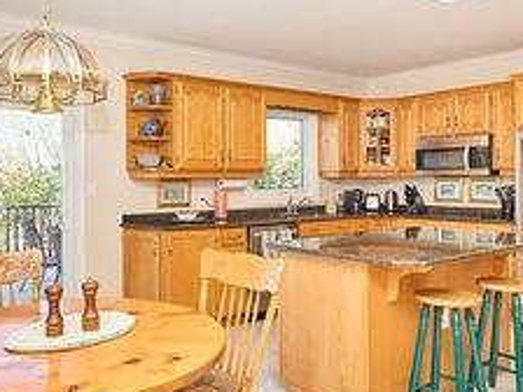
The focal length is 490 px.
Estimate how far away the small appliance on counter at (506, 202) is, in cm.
465.6
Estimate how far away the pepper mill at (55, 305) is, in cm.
166.1
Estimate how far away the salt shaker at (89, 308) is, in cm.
173.6
